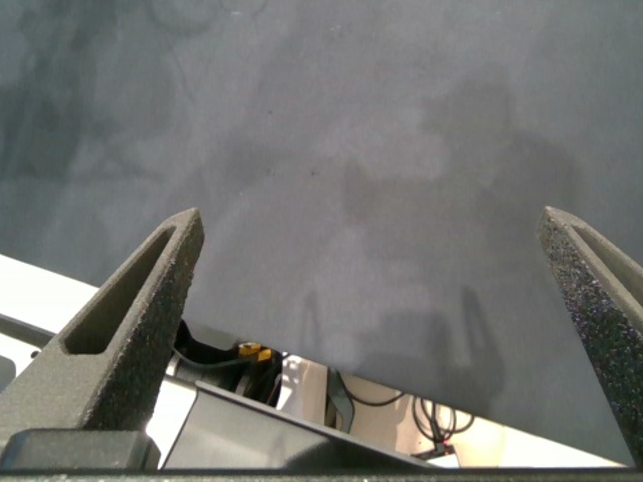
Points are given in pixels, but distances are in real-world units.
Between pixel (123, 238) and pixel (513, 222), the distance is 0.28 meters.
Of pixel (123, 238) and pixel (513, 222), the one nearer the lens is pixel (513, 222).
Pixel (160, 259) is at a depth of 0.10 meters.
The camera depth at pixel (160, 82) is 0.34 meters.
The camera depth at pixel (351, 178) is 0.31 meters.
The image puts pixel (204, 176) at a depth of 0.32 meters.
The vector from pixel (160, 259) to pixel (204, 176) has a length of 0.23 meters.
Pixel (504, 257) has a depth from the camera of 0.28 meters.
